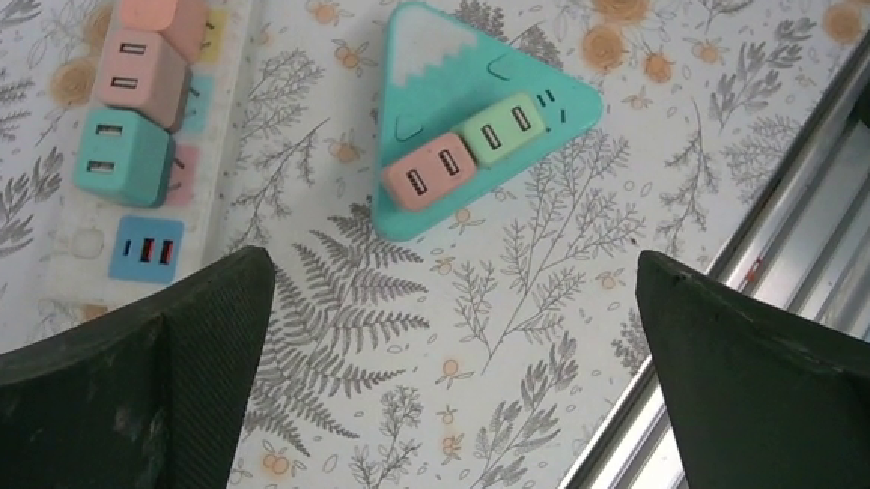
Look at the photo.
(1) If the box drawn around the green plug at pixel (501, 130) is expanded until it covers the white power strip too, which vertical edge of the box stays where it was, the left or right one?
Solution: right
(2) For someone standing behind the camera and facing the same way, is the green plug at pixel (501, 130) to their left or right of the white power strip?
Solution: right
